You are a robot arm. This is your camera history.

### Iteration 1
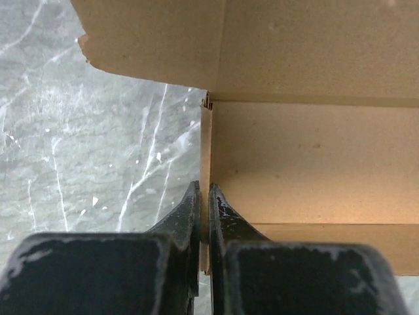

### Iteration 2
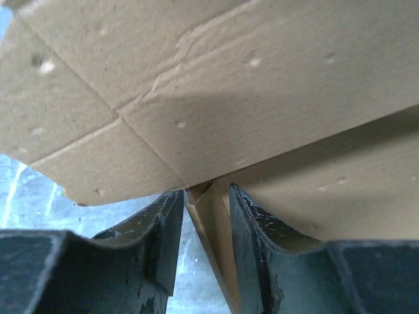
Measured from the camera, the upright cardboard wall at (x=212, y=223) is 14.9 centimeters away.
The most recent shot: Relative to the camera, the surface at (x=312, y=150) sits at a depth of 15.5 centimeters.
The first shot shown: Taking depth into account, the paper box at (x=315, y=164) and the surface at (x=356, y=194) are 3.7 centimeters apart.
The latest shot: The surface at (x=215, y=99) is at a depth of 8.3 centimeters.
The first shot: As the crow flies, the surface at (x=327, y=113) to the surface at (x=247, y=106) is 4.8 centimeters.
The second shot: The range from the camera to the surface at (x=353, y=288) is 3.2 centimeters.
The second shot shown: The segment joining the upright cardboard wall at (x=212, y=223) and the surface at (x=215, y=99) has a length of 8.7 centimeters.
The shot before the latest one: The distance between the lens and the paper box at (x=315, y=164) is 16.3 centimeters.
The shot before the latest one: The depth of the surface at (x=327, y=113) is 15.2 centimeters.
